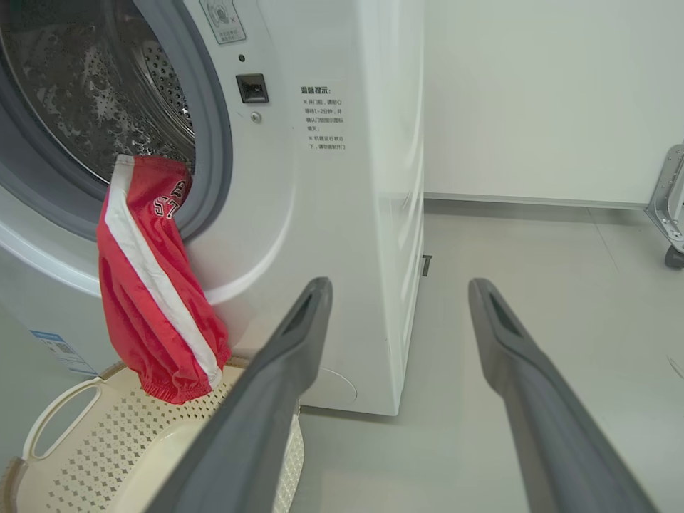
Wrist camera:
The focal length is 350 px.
Which is the closer of the two, pixel x=41, y=459 or pixel x=189, y=29? Answer: pixel x=189, y=29
How much farther from the viewer is pixel x=602, y=280 than pixel x=289, y=335, in centimeters? Answer: 61.5
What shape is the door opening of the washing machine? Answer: The door opening is round.
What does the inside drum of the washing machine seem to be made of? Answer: The drum seems to be made of shiny metal.
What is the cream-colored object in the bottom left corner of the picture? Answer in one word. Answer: Basket
Which one is deeper in the image, the basket @ x=73, y=457 or pixel x=241, y=51? Answer: basket @ x=73, y=457
how far away is the machine @ x=358, y=250 from the camera in this shot
Answer in centimeters. Answer: 33.2
